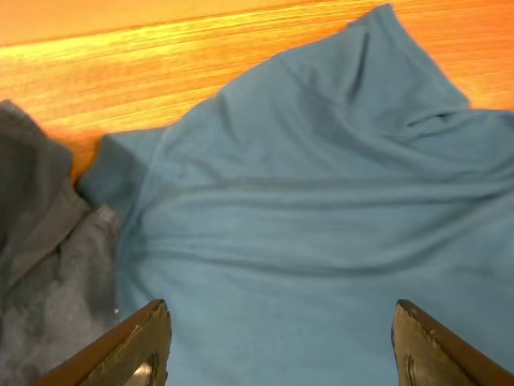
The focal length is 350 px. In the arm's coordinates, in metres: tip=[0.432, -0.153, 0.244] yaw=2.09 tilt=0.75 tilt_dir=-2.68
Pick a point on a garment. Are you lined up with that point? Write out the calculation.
Garment: pixel (28, 240)
Where the gripper would land if lowered vertically: (266, 304)
Gap right in the image: about -0.176 m
Gap up in the image: about 0.042 m
Image right, in the arm's axes = (cos(yaw), sin(yaw)) = (cos(2.09), sin(2.09)) = (-0.496, 0.868)
Image up, in the arm's axes = (-sin(yaw), cos(yaw)) = (-0.868, -0.496)
Move = gap right * image right + gap up * image up = -0.176 * (-0.496, 0.868) + 0.042 * (-0.868, -0.496) = (0.051, -0.174) m
Target = tip + move = (0.432, -0.153) + (0.051, -0.174) = (0.483, -0.327) m
Length of the move = sqrt(0.051^2 + (-0.174)^2) = 0.181 m
Lined up (within 0.02 m)? 0.181 >= 0.02, so no
